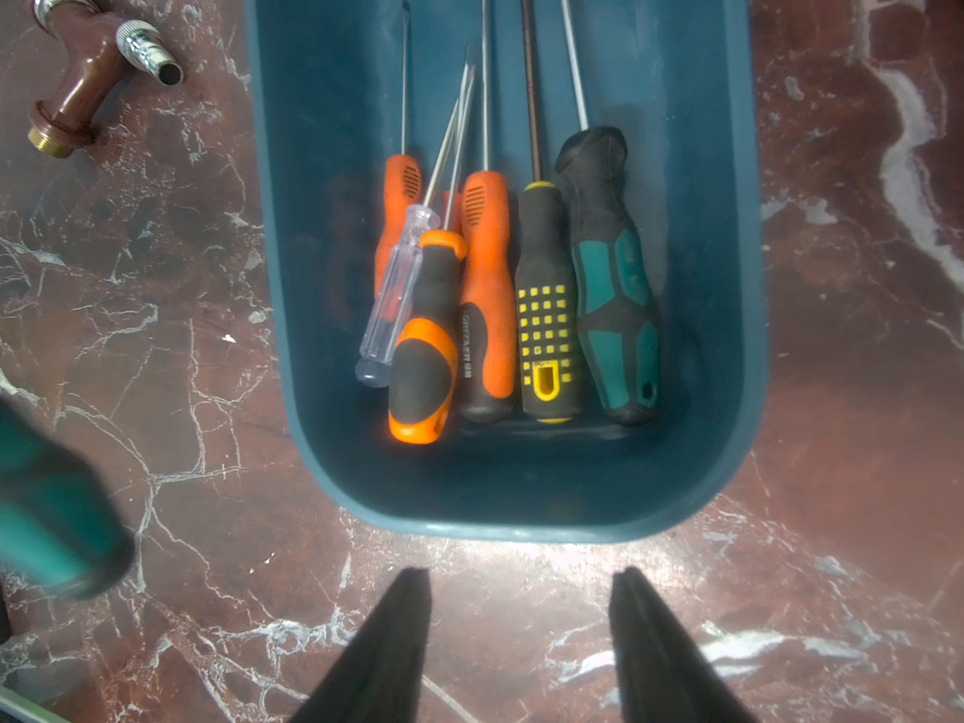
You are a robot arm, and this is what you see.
(1) Based on this wrist cam shot, is the brown tap fitting @ (107, 41) left of where the TCP is now? Format: JSON
Solution: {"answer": true}
(2) Under 8.9 inches from my fingertips to the orange-handled screwdriver @ (404, 176)? Format: JSON
Solution: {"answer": true}
(3) Does pointing the jaws straight at the brown tap fitting @ (107, 41) require an upward or a downward shift in the gripper camera image? Format: JSON
Solution: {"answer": "up"}
(4) how far do the fingers have to go forward to get to the brown tap fitting @ (107, 41)
[inches] Format: JSON
Solution: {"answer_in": 9.0}
